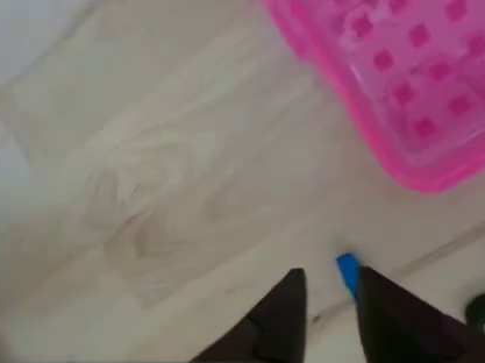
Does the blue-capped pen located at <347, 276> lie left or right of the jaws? right
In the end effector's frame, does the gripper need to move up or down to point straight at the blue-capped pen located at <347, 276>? down
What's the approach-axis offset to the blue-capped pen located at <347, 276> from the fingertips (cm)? 7 centimetres
